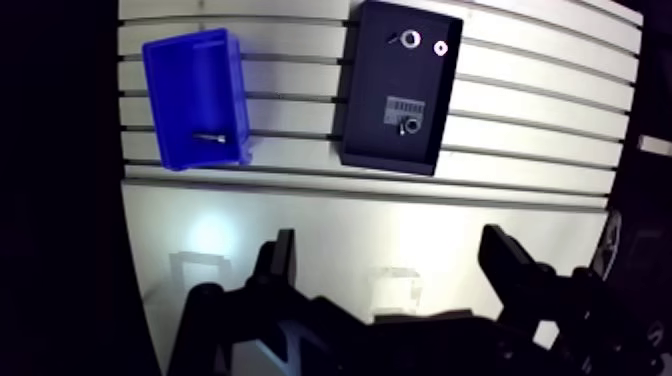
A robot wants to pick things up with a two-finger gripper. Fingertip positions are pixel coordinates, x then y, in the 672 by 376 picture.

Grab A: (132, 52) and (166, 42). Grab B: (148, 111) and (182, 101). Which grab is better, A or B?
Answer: B

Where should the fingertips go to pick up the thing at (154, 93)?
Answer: [[215, 82], [257, 82]]

